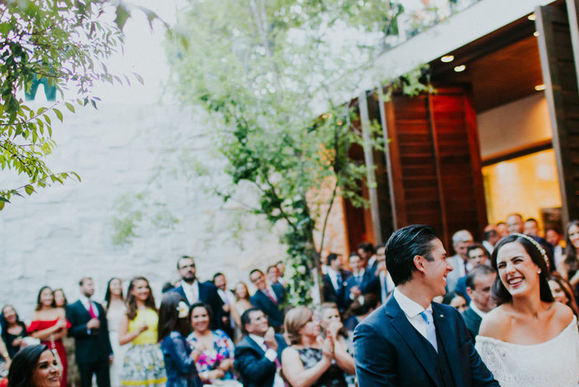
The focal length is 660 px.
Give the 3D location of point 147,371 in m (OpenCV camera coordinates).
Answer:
(-1.53, 1.91, 7.03)

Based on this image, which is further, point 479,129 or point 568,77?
point 479,129

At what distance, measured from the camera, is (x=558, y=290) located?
4714 mm

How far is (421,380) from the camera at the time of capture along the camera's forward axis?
2.61 meters

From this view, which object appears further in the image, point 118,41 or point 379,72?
point 379,72

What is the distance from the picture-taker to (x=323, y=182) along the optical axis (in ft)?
37.5

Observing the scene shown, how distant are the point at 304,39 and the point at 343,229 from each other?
5564 millimetres

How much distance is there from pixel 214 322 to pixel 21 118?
299 inches

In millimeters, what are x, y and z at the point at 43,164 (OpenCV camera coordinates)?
(-951, -113, 2574)

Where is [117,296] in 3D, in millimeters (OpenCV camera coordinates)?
(-2696, 1621, 10312)

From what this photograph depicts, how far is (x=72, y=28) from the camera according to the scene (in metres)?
2.10

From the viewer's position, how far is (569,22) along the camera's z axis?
27.6 ft

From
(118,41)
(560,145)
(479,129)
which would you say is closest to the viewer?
(118,41)

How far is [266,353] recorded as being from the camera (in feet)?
18.6

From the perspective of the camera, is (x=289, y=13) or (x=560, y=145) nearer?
(x=560, y=145)

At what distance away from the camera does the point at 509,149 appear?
13.9 m

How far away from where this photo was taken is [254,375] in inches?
219

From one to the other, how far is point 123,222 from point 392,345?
10.5m

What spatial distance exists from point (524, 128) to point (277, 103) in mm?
5970

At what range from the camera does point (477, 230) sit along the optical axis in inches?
472

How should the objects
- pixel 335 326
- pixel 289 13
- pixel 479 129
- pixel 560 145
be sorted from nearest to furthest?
pixel 335 326
pixel 560 145
pixel 289 13
pixel 479 129

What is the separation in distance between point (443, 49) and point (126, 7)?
9367 millimetres

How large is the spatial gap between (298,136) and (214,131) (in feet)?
6.28
